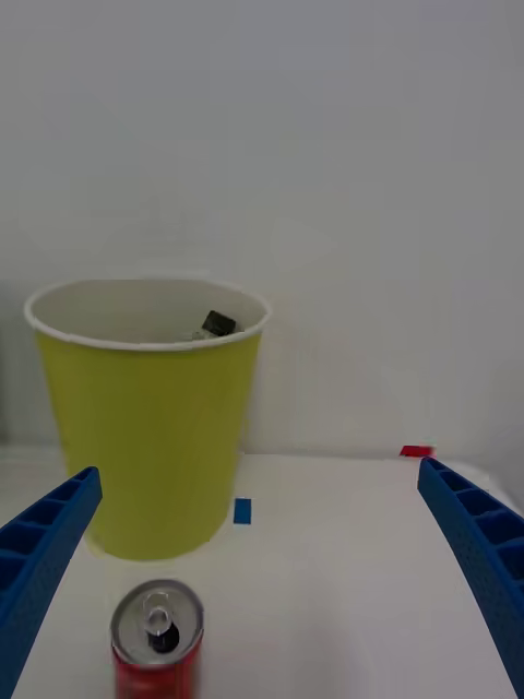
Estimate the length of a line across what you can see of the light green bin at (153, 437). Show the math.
True span ≈ 27.7 cm
Edge pixels: (146, 279), (157, 558)
Span in the image = √((157 − 146)² + (558 − 279)²) = 279 px
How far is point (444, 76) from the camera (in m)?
0.398
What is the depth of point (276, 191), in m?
0.429
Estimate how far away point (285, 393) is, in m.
0.531
